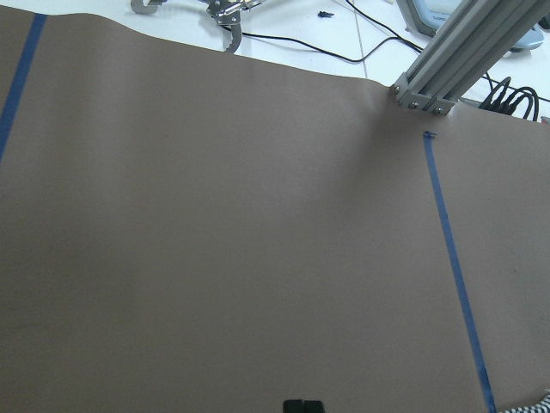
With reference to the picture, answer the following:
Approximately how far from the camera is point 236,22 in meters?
0.557

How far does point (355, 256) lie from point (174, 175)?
6.70 inches

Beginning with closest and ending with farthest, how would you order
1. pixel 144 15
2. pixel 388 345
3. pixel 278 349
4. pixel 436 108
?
pixel 278 349 < pixel 388 345 < pixel 436 108 < pixel 144 15

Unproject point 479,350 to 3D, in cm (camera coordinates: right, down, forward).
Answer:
(17.6, 12.2, 34.3)

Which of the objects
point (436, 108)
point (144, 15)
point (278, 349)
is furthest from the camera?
point (144, 15)

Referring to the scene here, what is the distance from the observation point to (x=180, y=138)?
1.157 ft

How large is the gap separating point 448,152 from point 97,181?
359 mm

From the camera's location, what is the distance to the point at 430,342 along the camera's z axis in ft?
1.093

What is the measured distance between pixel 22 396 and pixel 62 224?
0.114 meters

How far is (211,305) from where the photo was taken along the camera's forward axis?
296 millimetres

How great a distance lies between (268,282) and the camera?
12.43 inches

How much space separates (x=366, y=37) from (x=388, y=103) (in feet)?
0.905

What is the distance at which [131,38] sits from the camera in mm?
384

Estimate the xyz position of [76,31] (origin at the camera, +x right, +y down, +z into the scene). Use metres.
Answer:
(-0.183, -0.164, 0.368)

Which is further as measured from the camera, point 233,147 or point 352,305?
point 233,147

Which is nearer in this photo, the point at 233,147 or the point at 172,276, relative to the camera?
the point at 172,276

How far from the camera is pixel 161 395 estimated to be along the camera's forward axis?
0.262 meters

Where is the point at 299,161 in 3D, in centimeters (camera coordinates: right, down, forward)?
(2.3, -4.5, 38.0)

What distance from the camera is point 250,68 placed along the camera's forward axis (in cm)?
41.2

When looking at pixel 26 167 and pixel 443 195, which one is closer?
pixel 26 167

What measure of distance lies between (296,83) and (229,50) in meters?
0.163

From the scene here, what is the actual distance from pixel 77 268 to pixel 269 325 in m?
0.143

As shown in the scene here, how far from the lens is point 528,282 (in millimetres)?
396
